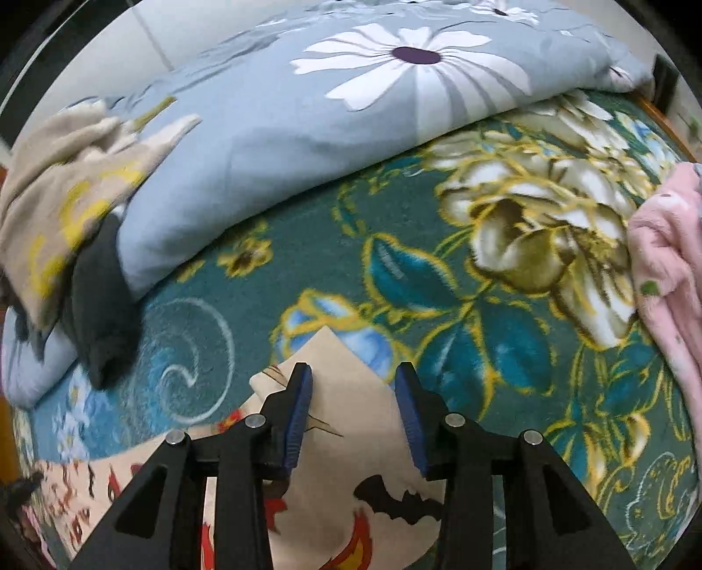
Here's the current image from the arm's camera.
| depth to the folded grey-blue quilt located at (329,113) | 14.6 cm |
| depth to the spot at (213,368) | 14.5 cm |
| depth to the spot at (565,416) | 9.3 cm |
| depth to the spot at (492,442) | 6.7 cm |
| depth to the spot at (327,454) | 11.5 cm |
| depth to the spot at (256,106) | 15.9 cm |
